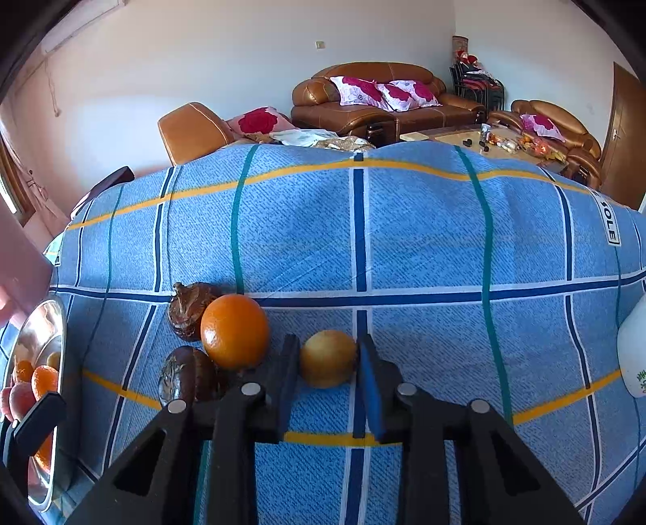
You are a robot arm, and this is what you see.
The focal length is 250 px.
the spot at pixel (372,477) depth (from camera): 8.3 centimetres.
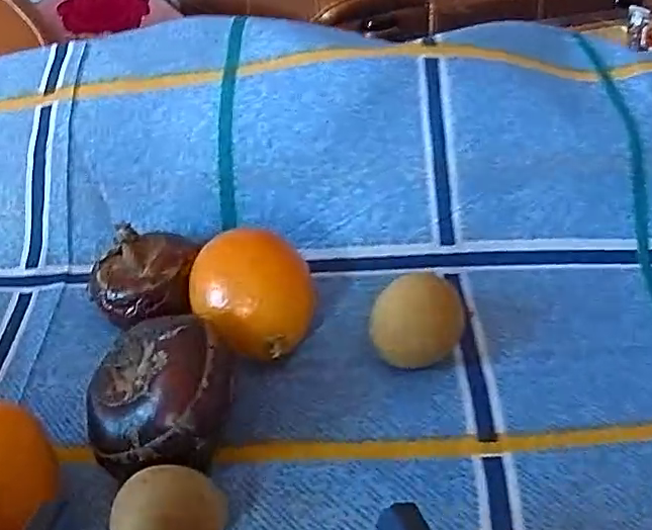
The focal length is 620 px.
the spot at pixel (449,225) depth (from camera): 22.3 centimetres.
